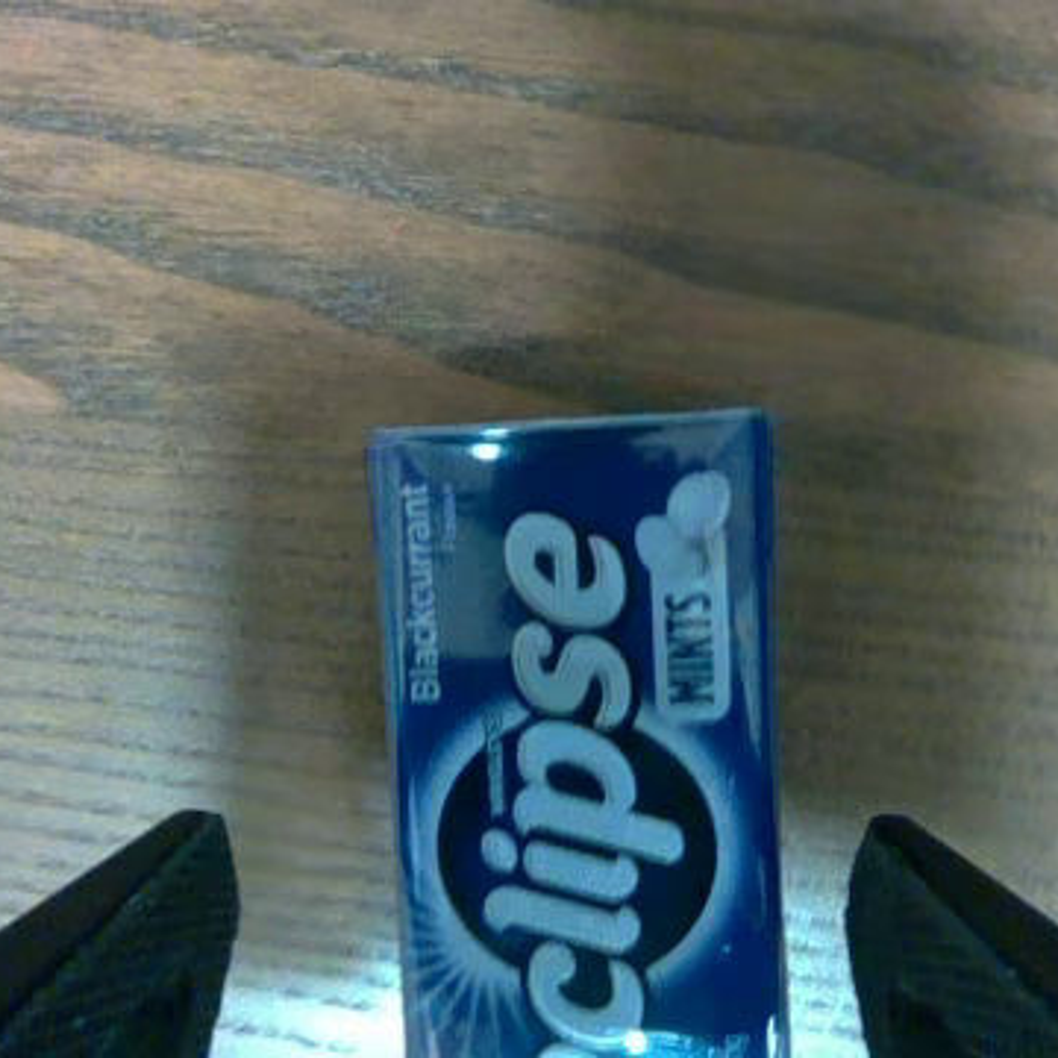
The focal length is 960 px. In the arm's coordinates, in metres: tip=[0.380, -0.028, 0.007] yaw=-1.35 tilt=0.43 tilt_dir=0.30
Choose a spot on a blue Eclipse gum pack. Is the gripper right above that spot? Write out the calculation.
Blue Eclipse gum pack: pixel (574, 533)
Where the gripper would land: (522, 867)
Offset right in the image ≈ 0.005 m
Offset up in the image ≈ 0.034 m
Image right, in the arm's axes = (cos(yaw), sin(yaw)) = (cos(-1.35), sin(-1.35)) = (0.219, -0.976)
Image up, in the arm's axes = (-sin(yaw), cos(yaw)) = (0.976, 0.219)
Move = offset right · image right + offset up · image up = 0.005 · (0.219, -0.976) + 0.034 · (0.976, 0.219) = (0.034, 0.003) m
Target = tip + move = (0.380, -0.028) + (0.034, 0.003) = (0.414, -0.025) m
Length of the move = √(0.034² + 0.003²) = 0.034 m
Lined up (within 0.02 m)? 0.034 ≥ 0.02, so no
